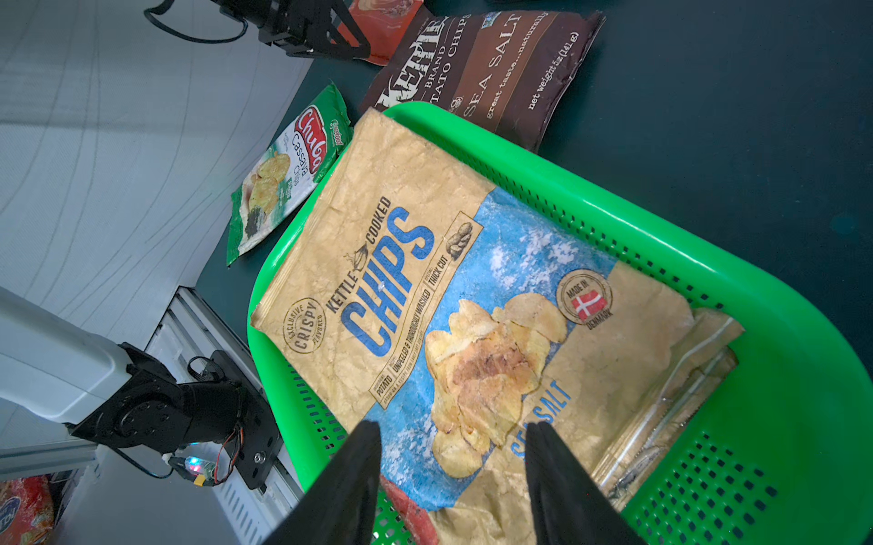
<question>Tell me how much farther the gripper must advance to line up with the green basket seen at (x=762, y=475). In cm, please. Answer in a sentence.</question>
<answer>Only counting the approach direction, the green basket seen at (x=762, y=475) is forward of the fingertip plane by 2.5 centimetres.</answer>
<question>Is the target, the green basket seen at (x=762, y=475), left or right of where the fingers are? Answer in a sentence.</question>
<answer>Relative to the gripper, the green basket seen at (x=762, y=475) is on the right.</answer>
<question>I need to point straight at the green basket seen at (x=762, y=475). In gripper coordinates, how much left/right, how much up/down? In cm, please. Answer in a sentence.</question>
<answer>The in-plane displacement from the gripper axis to the green basket seen at (x=762, y=475) amounts to 14.6 centimetres to the right and 5.8 centimetres down.</answer>
